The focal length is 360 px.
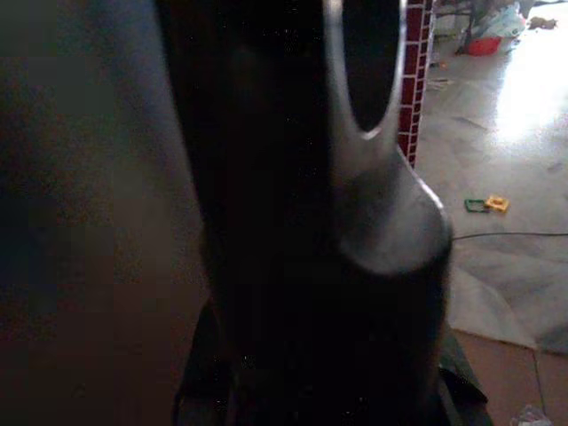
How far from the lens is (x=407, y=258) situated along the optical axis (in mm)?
56

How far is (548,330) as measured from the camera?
868mm

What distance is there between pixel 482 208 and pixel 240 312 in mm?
1366

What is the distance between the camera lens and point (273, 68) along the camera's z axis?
3.40 inches

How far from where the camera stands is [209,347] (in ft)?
0.228

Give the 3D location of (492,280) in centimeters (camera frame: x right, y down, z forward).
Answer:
(57.3, 19.1, 99.7)

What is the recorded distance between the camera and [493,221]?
1.185 m

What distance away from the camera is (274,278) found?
0.061 m

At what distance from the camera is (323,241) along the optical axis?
5.9 centimetres

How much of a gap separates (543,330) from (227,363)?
1.056 meters

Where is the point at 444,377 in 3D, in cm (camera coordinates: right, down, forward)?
(2.9, 3.0, 6.5)

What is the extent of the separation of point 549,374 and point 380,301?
3.245 ft

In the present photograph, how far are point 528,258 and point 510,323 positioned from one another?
255 mm

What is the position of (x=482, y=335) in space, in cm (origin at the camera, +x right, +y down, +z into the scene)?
(47.9, 30.2, 87.5)

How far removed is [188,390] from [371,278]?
0.038 metres

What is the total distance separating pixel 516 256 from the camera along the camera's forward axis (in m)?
1.056

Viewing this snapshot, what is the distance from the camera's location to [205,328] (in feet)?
0.243

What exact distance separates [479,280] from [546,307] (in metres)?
0.160
